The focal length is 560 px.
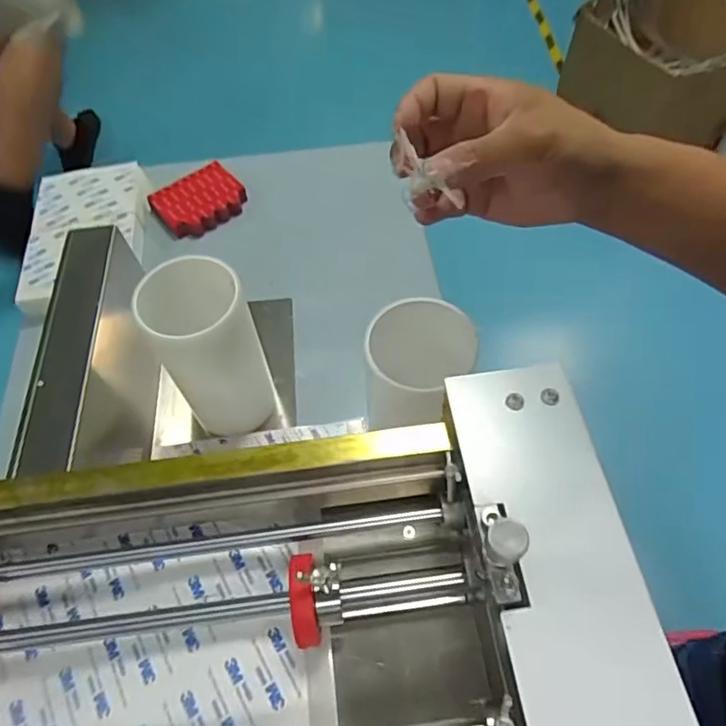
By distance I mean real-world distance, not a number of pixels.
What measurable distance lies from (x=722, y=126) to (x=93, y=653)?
208.3 centimetres

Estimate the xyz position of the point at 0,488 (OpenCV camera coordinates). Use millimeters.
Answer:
(-203, 71, 315)

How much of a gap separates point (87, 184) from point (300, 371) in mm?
373

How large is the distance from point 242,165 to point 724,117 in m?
1.616

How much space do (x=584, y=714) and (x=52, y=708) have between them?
0.275 metres

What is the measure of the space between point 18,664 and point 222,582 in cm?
11.9

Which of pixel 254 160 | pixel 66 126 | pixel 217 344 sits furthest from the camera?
pixel 66 126

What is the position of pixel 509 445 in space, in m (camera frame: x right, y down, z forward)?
(0.080, 0.045, 0.307)

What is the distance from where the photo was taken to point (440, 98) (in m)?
0.327

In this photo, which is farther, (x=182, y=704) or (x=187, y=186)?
(x=187, y=186)

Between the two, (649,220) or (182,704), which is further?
(649,220)

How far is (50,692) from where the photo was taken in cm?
31.0

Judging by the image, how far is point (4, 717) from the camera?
30.4 centimetres

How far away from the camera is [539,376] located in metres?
0.323

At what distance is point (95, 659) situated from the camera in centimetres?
31.7

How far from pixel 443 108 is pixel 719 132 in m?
1.822

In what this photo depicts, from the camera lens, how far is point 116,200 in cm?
71.4

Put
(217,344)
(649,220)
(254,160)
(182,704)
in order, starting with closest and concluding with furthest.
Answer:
(182,704)
(649,220)
(217,344)
(254,160)

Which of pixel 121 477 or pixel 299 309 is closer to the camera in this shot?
pixel 121 477

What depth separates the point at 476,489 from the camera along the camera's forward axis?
0.294 metres

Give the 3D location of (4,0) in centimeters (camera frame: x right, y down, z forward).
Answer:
(-72.4, -73.1, 113.2)

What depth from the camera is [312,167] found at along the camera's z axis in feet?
2.388

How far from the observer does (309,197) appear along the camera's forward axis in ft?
2.352
